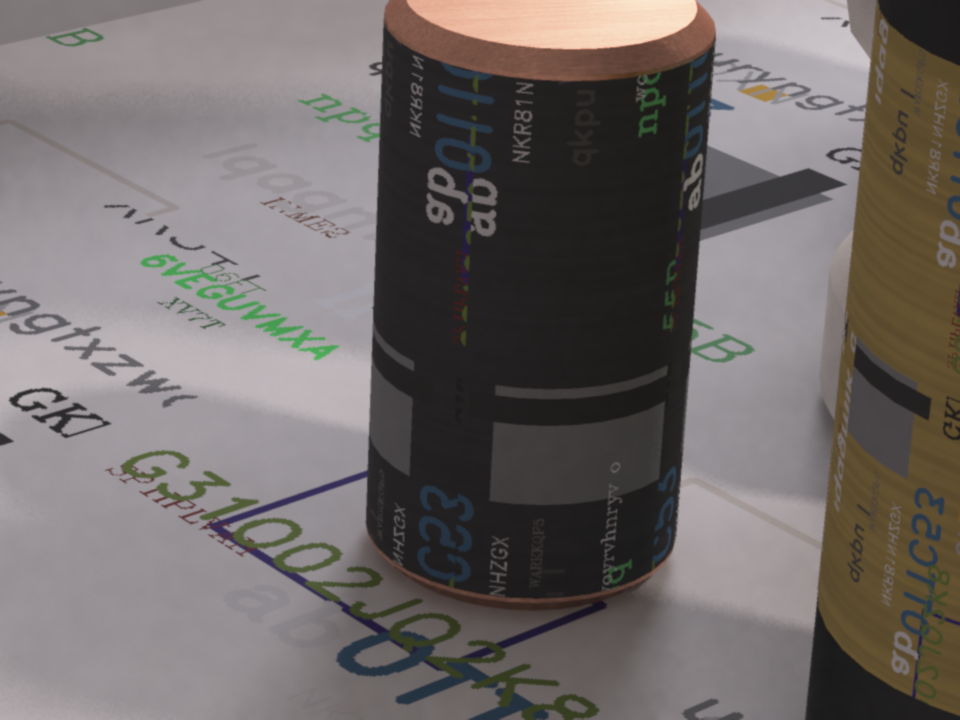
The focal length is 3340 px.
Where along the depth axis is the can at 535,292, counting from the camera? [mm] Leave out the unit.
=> 653
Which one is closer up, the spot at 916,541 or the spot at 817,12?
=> spot at 916,541
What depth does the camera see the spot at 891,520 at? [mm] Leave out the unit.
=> 577
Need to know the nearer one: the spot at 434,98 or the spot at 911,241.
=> spot at 911,241
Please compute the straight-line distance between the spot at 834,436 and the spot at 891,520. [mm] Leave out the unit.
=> 28
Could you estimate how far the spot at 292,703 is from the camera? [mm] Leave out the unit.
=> 649
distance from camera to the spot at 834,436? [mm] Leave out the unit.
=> 600
